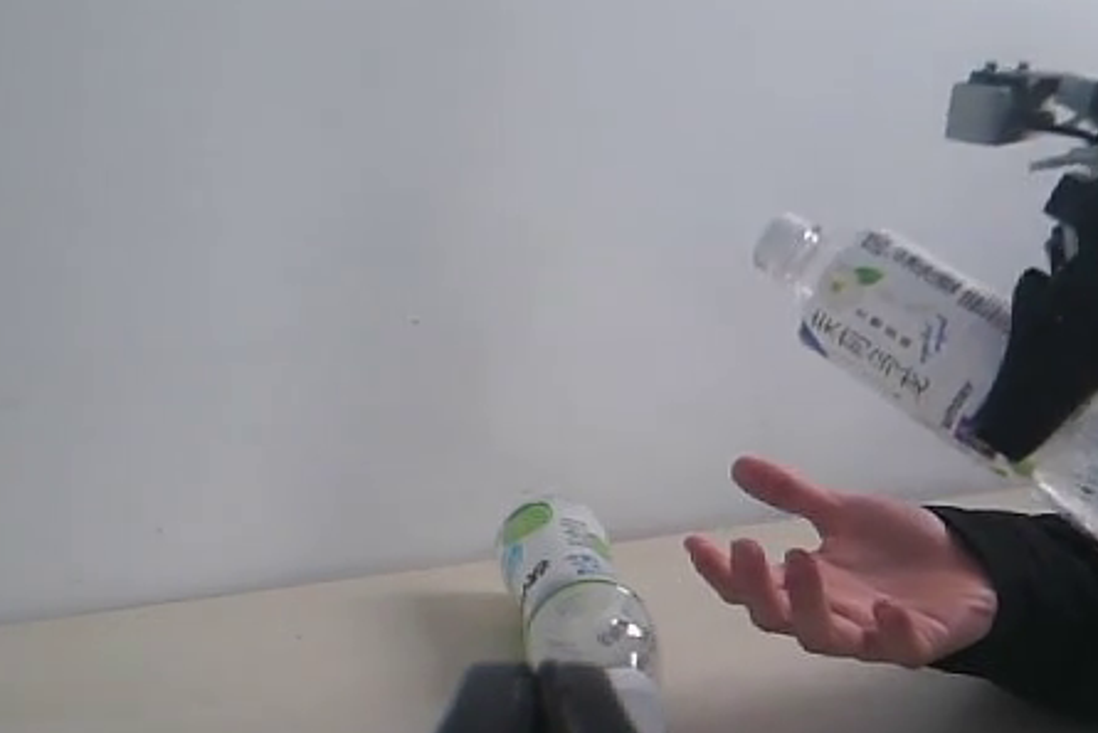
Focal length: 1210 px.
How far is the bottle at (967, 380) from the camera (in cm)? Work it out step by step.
Actual size ≈ 4.7 cm
Edges: (934, 430), (1009, 320)
Apparent size = √((1009 - 934)² + (430 - 320)²) = 133 px
Depth = focal length · actual size / apparent size = 1210 · 4.7 / 133 = 42.8 cm
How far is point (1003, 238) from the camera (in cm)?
91.7
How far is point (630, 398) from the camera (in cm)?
82.7
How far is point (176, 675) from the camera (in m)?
0.63
